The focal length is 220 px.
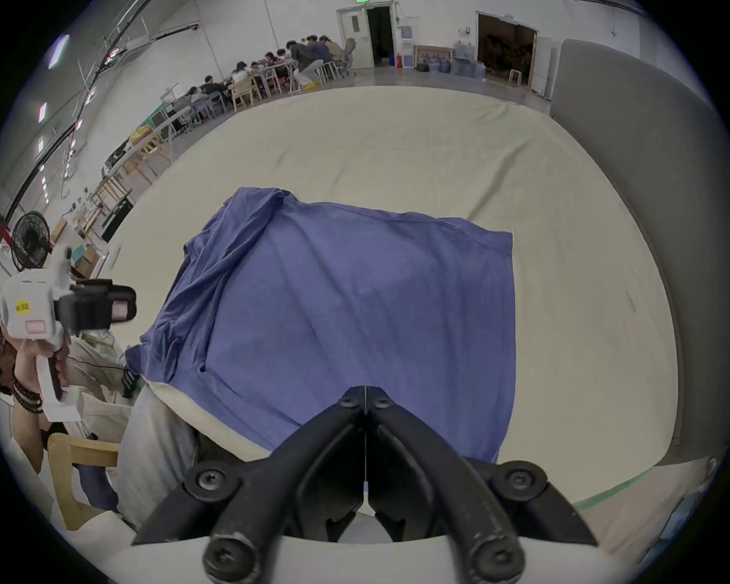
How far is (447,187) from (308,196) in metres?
0.257

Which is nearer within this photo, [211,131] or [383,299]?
[383,299]

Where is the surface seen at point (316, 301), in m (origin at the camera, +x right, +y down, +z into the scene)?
(-0.061, 0.012, 0.275)

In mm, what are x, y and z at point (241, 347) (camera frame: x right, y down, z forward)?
(-157, 70, 250)

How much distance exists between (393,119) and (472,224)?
0.498 m

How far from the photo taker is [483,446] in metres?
0.172

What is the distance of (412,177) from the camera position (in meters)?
0.382

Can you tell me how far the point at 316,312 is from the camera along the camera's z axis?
0.268 meters

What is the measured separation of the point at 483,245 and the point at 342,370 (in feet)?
0.832

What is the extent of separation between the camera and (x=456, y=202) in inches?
13.28

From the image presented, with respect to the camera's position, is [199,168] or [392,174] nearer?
[392,174]

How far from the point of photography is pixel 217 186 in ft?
1.591

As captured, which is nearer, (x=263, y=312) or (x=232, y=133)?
(x=263, y=312)

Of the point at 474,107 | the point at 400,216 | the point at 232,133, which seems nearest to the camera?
the point at 400,216

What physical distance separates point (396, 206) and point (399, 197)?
2.5cm

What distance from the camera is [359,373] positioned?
0.745 ft

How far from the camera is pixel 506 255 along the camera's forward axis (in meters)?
0.279

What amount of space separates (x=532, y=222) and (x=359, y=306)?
0.326 meters

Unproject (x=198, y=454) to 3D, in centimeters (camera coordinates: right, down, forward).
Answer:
(-28.6, 28.0, 24.3)

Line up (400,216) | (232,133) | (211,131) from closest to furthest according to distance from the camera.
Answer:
(400,216), (232,133), (211,131)

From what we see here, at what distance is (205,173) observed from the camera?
1.838ft

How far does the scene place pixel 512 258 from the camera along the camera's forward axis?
0.903 ft

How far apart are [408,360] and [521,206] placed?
343 millimetres
